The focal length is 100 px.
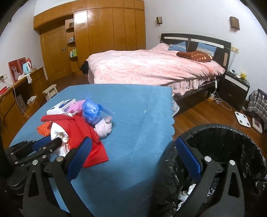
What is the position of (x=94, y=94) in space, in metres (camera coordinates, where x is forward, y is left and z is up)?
(0.407, 0.169, 0.062)

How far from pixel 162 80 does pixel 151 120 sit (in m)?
0.517

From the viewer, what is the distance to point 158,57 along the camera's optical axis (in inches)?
43.62

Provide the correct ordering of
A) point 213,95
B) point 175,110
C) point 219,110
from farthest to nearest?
1. point 213,95
2. point 219,110
3. point 175,110

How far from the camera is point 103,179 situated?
0.480 ft

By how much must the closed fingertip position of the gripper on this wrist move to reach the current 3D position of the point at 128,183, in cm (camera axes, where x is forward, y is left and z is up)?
(1.1, 1.0, -9.0)

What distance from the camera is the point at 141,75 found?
0.655m

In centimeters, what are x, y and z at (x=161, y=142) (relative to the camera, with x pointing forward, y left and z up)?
(21.1, -6.0, -7.3)

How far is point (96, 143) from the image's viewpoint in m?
0.186

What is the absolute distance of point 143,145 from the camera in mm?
208

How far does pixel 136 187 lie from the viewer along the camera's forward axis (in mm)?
134

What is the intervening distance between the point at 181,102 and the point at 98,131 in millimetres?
878

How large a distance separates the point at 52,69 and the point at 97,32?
6.317 ft

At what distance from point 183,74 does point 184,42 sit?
1.682 meters

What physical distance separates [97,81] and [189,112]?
3.225ft

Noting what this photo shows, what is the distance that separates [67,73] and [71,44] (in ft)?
3.424

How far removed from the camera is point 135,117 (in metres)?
0.283

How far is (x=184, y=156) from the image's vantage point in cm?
8.6

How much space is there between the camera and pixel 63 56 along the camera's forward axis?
2.433 meters

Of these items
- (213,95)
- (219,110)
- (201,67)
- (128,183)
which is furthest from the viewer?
(213,95)

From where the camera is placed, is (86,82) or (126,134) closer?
(126,134)

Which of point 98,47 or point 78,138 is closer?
point 78,138

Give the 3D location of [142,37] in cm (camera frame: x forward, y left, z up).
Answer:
(284.2, -28.6, 247.0)

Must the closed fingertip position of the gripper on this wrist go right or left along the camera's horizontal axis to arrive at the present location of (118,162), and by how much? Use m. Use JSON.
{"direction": "left", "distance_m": 0.032}

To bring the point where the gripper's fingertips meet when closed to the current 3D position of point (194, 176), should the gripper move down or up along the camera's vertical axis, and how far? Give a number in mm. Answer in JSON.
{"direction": "down", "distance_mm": 19}

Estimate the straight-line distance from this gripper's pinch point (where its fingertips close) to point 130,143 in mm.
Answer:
93

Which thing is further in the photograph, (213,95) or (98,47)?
(98,47)
